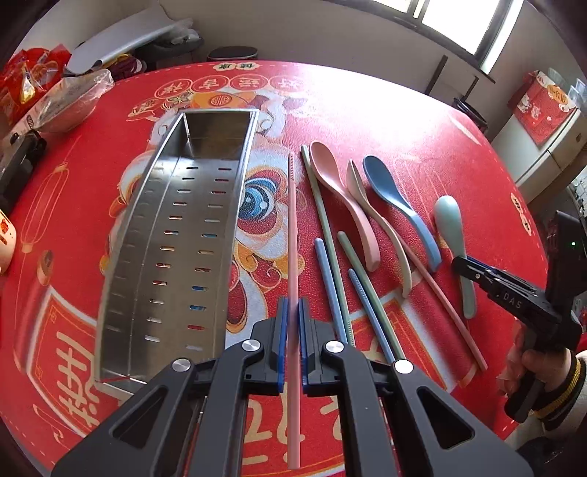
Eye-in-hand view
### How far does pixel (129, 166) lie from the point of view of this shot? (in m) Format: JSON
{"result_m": 0.213}

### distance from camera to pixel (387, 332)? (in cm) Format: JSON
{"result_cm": 16.7}

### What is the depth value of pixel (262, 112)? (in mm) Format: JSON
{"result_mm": 284}

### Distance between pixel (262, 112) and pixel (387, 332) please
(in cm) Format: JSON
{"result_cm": 30.9}

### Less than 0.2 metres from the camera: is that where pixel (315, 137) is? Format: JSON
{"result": false}

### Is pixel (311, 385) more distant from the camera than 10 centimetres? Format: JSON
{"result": false}

